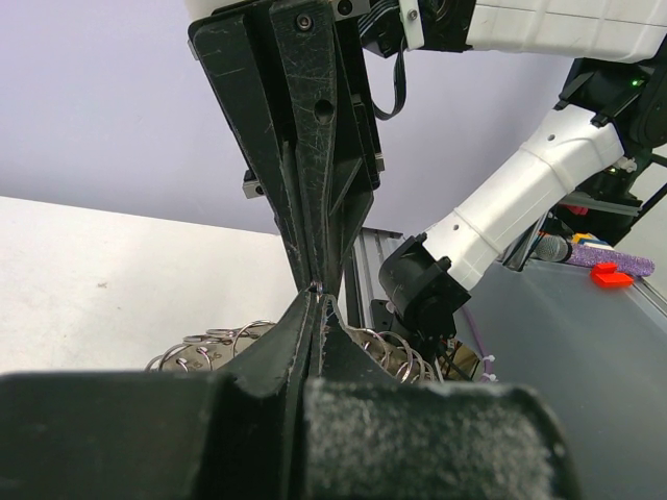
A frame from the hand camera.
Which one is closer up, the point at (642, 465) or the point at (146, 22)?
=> the point at (642, 465)
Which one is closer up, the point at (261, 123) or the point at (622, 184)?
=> the point at (261, 123)
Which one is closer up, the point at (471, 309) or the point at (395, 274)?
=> the point at (395, 274)
